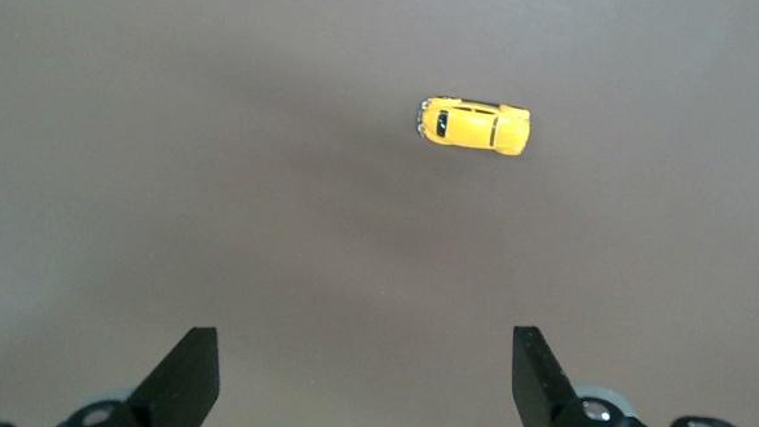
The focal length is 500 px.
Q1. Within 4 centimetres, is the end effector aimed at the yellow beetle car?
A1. No

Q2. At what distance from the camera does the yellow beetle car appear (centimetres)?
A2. 47.2

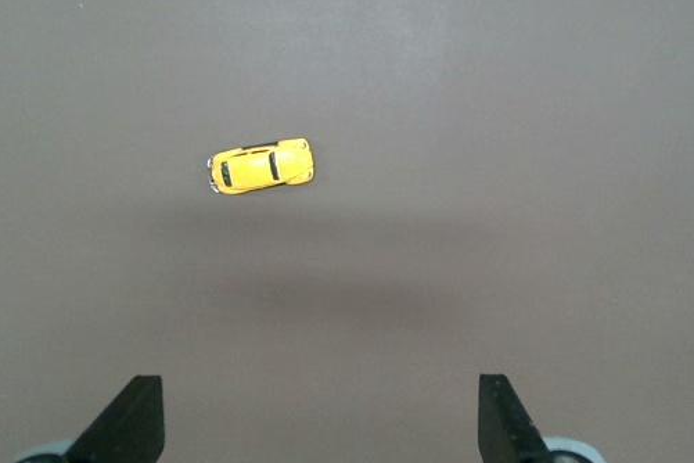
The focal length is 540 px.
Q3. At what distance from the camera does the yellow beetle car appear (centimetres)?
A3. 54.0

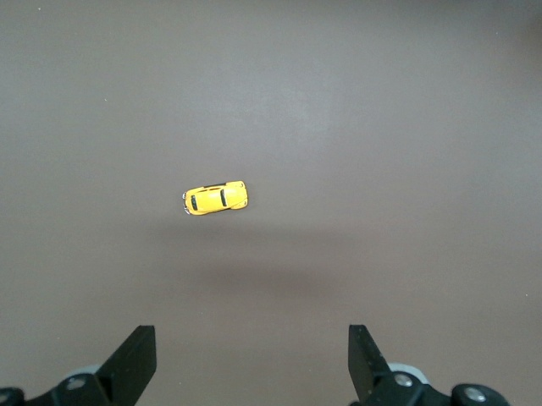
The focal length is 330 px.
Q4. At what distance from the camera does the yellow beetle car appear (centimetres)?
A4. 54.0

